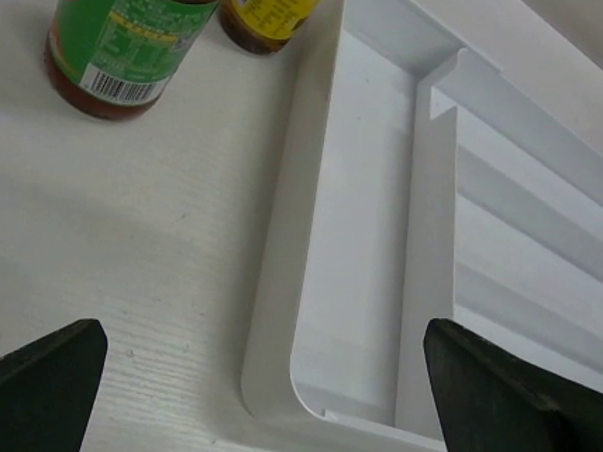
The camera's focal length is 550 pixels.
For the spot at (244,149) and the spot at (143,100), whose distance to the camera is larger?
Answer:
The spot at (244,149).
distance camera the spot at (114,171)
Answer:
~9.7 inches.
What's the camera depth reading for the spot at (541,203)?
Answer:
~14.9 inches.
